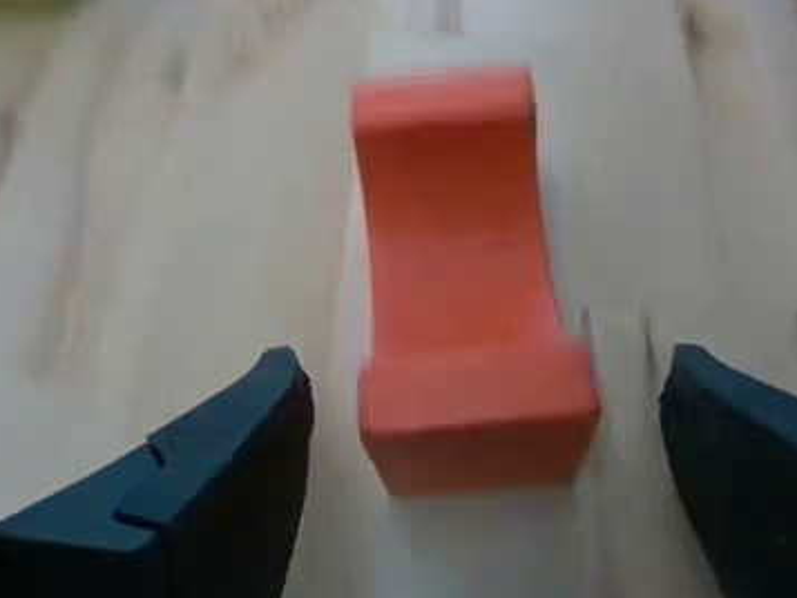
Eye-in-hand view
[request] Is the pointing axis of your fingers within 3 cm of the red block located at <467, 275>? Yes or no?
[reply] yes
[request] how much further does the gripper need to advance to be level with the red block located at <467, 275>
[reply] about 8 mm
